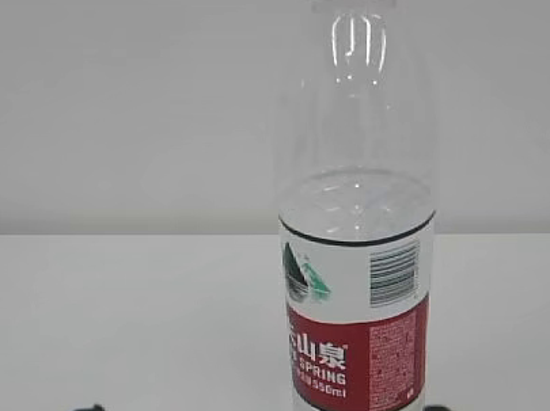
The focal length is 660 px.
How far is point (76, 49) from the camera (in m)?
0.48
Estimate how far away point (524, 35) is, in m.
0.43
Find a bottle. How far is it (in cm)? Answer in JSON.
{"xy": [355, 130], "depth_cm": 23.5}
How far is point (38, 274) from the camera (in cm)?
49.6
